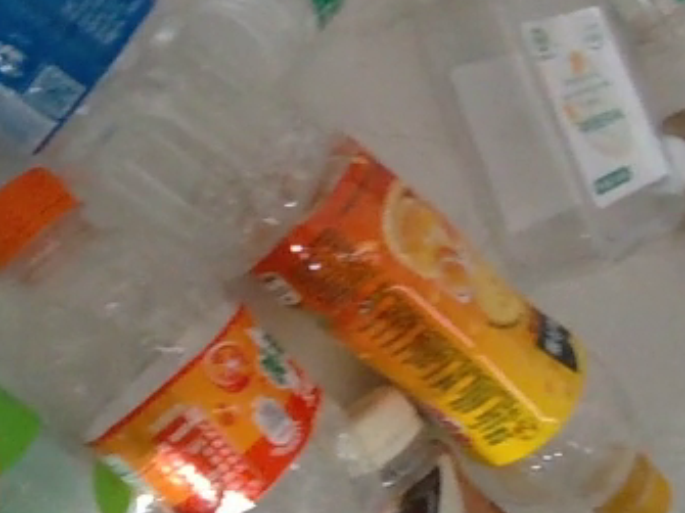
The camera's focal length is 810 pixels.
If the arm slides the red-labelled bottle near <219, 434> to the right in the image, does that move it away from or toward the orange-labelled bottle near <432, 319>?
=> toward
If the red-labelled bottle near <219, 434> and the blue-labelled bottle near <13, 25> swapped places, which way would the red-labelled bottle near <219, 434> have to move across the image, left or right?
=> left
A tight bounding box around the blue-labelled bottle near <13, 25> must grow to also include the orange-labelled bottle near <432, 319>. Which side edge has to be pushed outward, the left or right one?
=> right
